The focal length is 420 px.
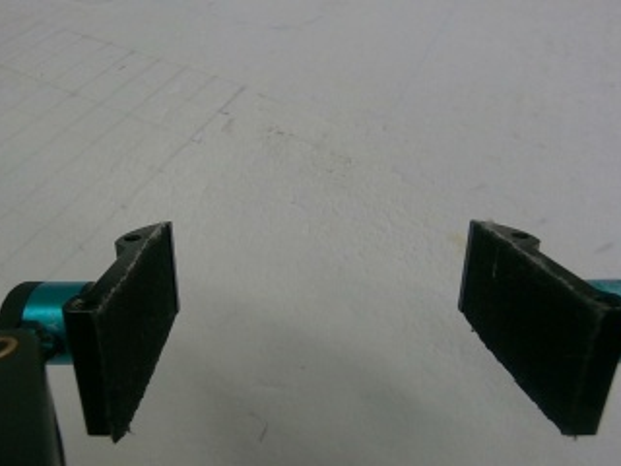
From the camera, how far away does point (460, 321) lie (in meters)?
0.14

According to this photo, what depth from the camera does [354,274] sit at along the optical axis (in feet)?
0.50

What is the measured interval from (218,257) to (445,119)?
131 millimetres

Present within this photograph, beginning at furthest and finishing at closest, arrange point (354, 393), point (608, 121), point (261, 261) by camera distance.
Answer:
1. point (608, 121)
2. point (261, 261)
3. point (354, 393)

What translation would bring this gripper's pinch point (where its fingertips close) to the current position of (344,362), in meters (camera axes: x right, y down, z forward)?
(0.011, 0.034, 0.021)

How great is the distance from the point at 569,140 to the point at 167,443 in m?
0.21

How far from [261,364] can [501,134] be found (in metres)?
0.15

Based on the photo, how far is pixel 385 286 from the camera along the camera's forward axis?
0.15 m

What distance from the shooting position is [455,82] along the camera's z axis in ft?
0.76

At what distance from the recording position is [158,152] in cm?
18.8

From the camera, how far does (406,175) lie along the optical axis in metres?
0.19

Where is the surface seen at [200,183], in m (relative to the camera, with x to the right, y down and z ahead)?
(-0.047, -0.021, 0.177)

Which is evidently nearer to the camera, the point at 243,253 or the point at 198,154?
the point at 243,253

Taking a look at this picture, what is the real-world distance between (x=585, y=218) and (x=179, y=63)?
0.21 m

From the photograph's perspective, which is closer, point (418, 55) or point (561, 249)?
point (561, 249)

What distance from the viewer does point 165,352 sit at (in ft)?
0.43

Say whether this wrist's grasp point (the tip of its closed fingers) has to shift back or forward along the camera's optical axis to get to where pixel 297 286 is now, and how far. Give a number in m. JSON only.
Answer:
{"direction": "forward", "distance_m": 0.036}

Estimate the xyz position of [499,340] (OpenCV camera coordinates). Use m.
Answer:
(0.038, 0.022, 0.089)

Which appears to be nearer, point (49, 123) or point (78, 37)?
point (49, 123)

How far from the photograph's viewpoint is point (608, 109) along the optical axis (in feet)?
0.73

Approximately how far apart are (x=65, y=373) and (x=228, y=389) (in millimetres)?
46

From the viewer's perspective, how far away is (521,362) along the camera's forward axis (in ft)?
0.27

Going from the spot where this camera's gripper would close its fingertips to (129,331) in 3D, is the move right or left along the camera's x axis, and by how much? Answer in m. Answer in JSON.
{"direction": "left", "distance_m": 0.032}

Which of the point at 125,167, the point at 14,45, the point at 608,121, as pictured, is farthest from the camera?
the point at 14,45

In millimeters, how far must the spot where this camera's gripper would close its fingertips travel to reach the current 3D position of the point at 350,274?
44

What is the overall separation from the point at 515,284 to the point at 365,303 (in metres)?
0.07

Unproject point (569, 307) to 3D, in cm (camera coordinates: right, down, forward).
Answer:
(4.1, 1.2, 7.1)
